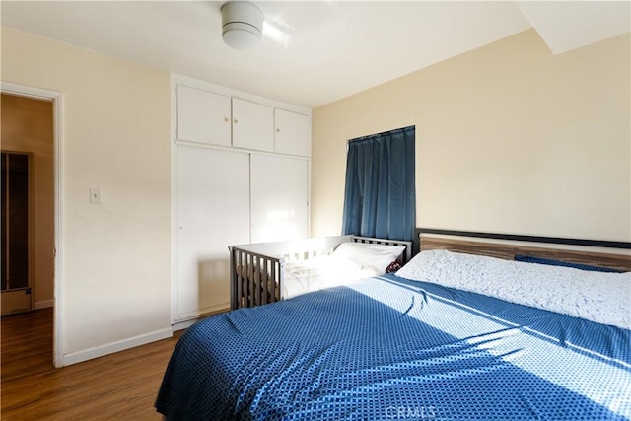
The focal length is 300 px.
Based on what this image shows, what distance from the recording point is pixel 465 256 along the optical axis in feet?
6.93

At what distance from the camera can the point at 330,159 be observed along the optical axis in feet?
11.6

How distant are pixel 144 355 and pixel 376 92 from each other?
3.15 m

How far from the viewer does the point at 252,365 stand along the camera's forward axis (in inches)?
43.3

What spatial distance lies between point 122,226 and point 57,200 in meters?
0.46

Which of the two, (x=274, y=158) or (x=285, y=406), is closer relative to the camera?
(x=285, y=406)

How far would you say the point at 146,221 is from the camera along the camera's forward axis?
2.59 meters

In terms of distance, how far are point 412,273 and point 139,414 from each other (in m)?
1.93

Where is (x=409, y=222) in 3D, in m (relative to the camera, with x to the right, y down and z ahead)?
(0.87, 0.11, 2.76)

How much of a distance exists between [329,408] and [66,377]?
2.23 m

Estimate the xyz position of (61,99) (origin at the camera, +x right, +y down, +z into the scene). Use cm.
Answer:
(-189, -83, 222)

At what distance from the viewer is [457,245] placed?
2379mm

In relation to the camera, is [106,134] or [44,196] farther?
[44,196]

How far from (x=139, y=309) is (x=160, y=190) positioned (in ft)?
3.41

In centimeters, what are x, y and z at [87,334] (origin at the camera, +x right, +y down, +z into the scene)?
(-178, 97, 232)

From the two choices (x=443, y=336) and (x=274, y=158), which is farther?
(x=274, y=158)

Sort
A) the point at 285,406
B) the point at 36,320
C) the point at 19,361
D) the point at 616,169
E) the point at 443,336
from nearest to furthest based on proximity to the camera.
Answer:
the point at 285,406, the point at 443,336, the point at 616,169, the point at 19,361, the point at 36,320

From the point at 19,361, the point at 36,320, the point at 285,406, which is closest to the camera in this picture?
the point at 285,406

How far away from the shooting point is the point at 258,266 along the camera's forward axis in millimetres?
2244

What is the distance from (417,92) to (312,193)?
5.61 ft

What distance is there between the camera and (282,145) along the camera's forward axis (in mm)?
3512

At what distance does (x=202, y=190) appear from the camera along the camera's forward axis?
2947 mm

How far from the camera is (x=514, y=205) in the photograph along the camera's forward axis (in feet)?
6.92
